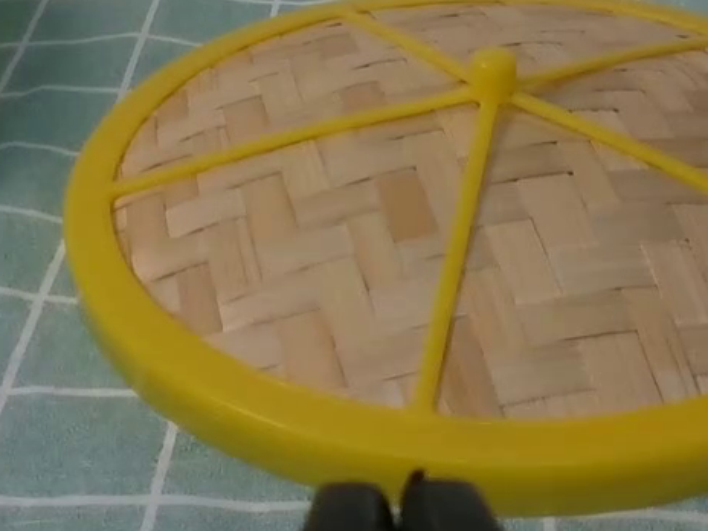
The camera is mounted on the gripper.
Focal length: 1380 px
Question: Please give distance of the surface at column 312, row 313 from the surface at column 691, row 344. I need it in centimeters. Just the number.
Answer: 9.6

Question: Is the surface at column 312, row 313 more remote from the camera than the surface at column 286, row 113?
Answer: no

Question: In terms of distance to the camera, which is greater: the surface at column 354, row 432 or the surface at column 450, row 138?
Answer: surface at column 450, row 138

